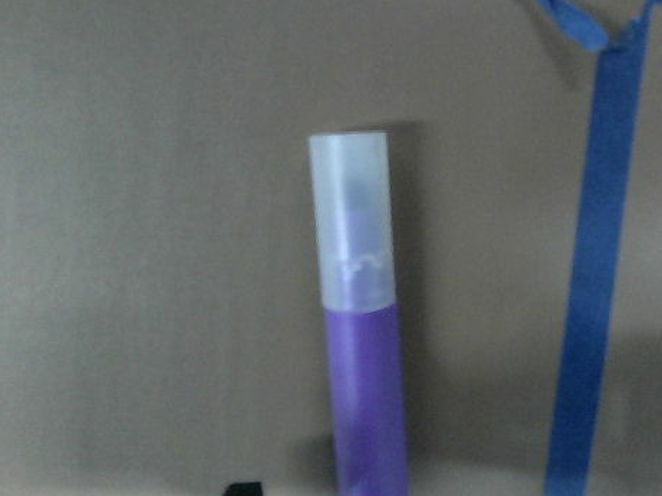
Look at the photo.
Q: Are the gripper fingertips closer than 0.05 m to the purple pen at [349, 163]?
A. No
B. Yes
A: A.
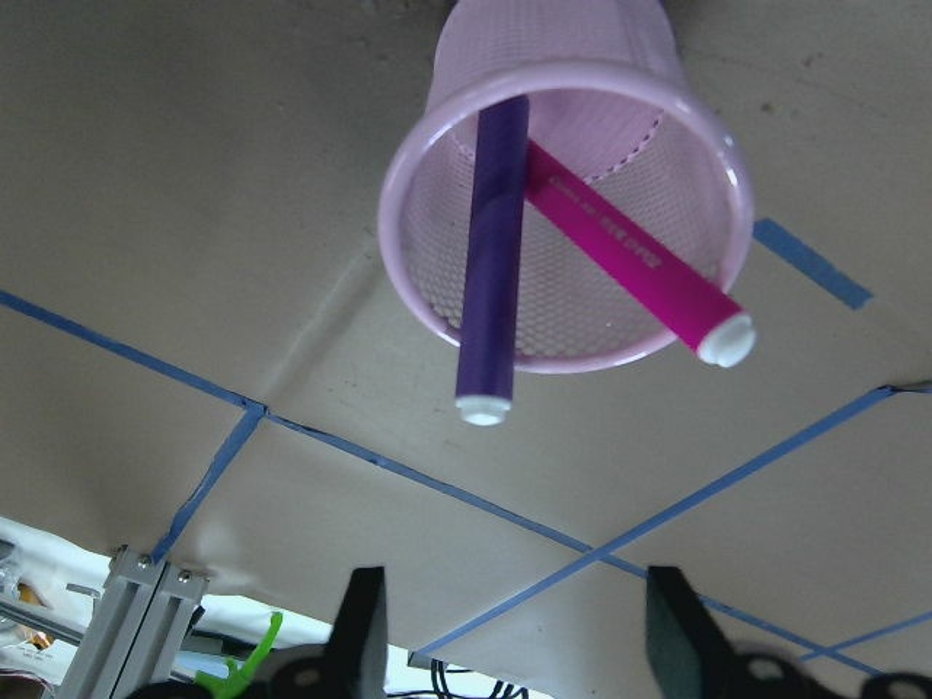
Q: Are the gripper fingertips closer than 0.19 m to the pink pen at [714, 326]?
A. Yes
B. No
A: A.
